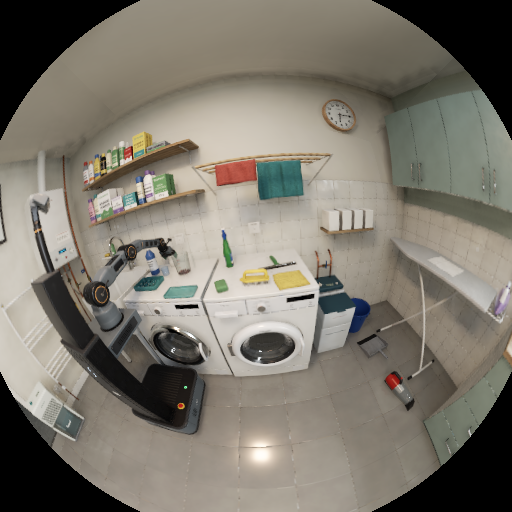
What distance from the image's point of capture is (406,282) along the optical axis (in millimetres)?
1287

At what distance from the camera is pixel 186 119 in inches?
36.62

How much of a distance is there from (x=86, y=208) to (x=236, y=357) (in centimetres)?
209.6

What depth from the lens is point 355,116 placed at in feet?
2.879

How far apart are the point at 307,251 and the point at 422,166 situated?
1185mm

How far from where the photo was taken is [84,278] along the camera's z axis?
124.5 centimetres

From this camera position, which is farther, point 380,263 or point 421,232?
point 380,263

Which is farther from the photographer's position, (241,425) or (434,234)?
(434,234)

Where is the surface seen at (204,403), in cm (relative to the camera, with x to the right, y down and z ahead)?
(-39.5, 113.1, 90.5)

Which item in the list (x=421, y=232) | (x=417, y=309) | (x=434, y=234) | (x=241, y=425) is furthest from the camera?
(x=417, y=309)

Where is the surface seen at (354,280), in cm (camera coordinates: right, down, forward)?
(99.6, 24.8, 150.0)

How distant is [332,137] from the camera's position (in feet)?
3.309

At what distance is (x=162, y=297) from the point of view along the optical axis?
0.864 meters

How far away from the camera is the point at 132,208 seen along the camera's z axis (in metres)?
0.971

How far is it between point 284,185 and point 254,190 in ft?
0.830

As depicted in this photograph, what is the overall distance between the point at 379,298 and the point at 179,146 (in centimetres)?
245.9

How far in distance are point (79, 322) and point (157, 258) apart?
1090mm

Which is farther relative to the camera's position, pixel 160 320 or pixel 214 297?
pixel 160 320

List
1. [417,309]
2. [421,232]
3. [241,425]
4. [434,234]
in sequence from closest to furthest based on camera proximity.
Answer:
1. [241,425]
2. [434,234]
3. [421,232]
4. [417,309]

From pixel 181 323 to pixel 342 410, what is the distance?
1.268 meters

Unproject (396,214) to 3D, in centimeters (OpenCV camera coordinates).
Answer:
(140.0, -41.4, 124.1)

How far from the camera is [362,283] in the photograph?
59.83 inches

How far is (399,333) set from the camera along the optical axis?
3.770ft
